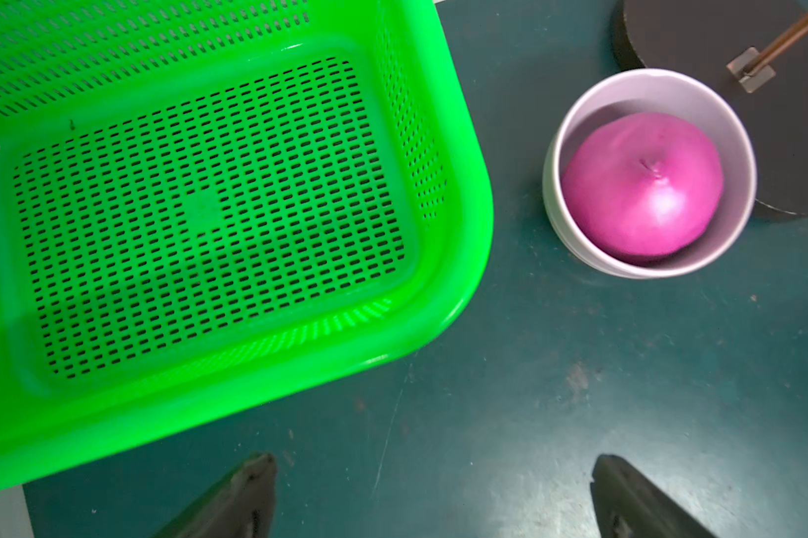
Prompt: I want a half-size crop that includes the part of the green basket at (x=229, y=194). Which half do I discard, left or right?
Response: right

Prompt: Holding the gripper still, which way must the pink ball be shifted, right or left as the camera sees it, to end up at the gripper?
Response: left

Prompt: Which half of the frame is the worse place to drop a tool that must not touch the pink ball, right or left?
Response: right

